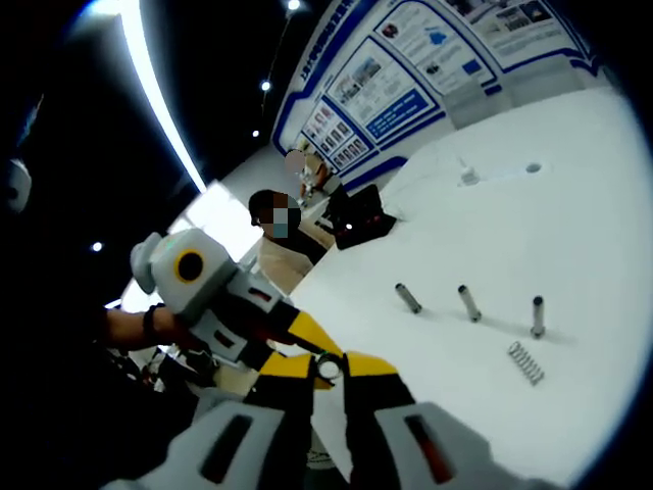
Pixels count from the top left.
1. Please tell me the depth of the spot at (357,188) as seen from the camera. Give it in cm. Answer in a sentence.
It's roughly 371.5 cm from the lens.
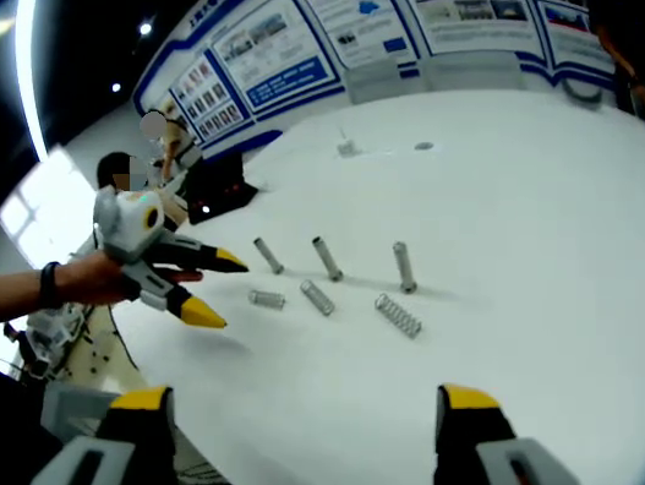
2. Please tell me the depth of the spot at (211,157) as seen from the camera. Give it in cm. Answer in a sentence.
It's roughly 346.8 cm from the lens.
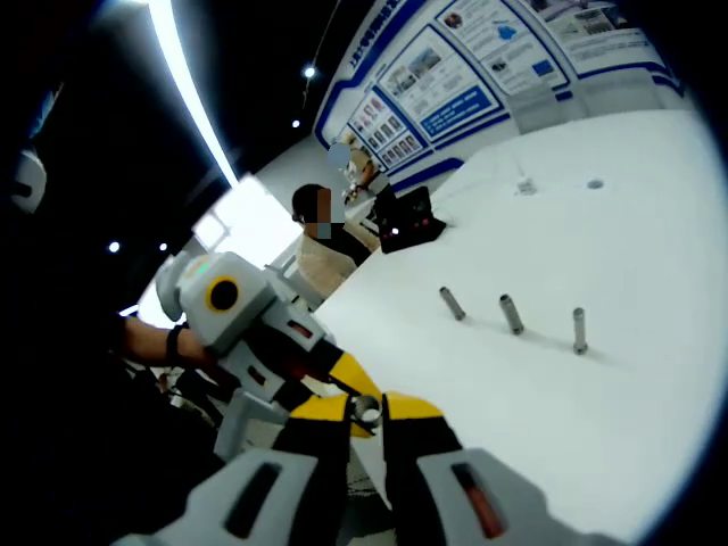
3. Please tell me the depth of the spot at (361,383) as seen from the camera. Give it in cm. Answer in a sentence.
It's roughly 14.2 cm from the lens.
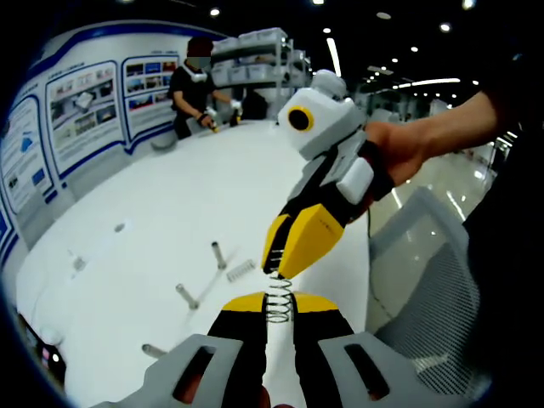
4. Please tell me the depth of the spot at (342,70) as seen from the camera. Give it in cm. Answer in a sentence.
It's roughly 447.7 cm from the lens.
